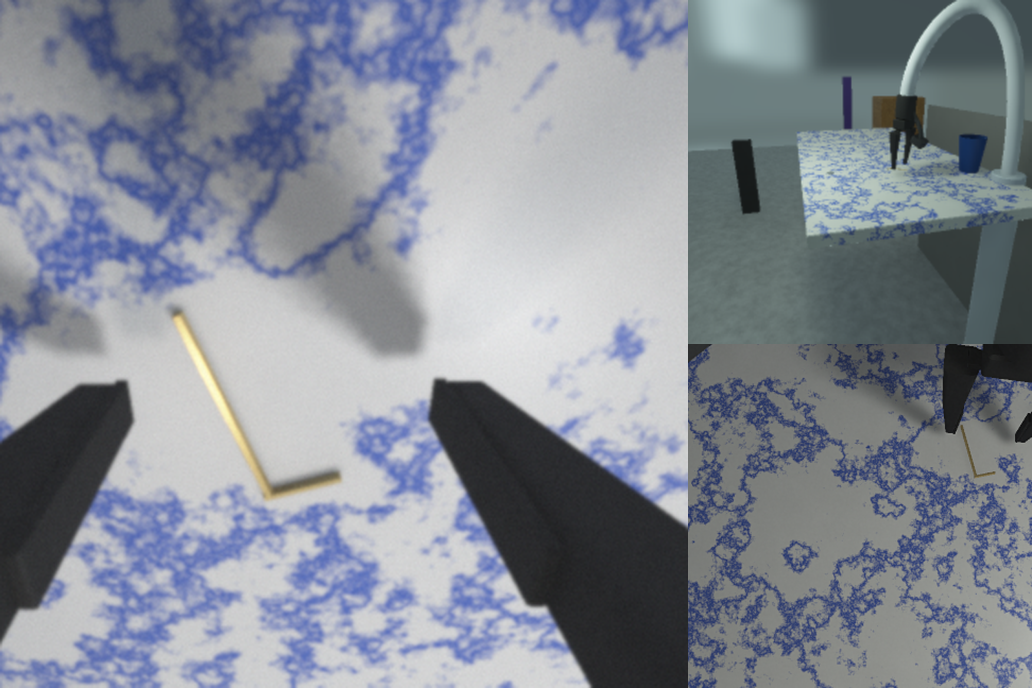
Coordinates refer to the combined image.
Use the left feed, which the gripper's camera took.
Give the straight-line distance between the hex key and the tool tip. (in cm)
2.4
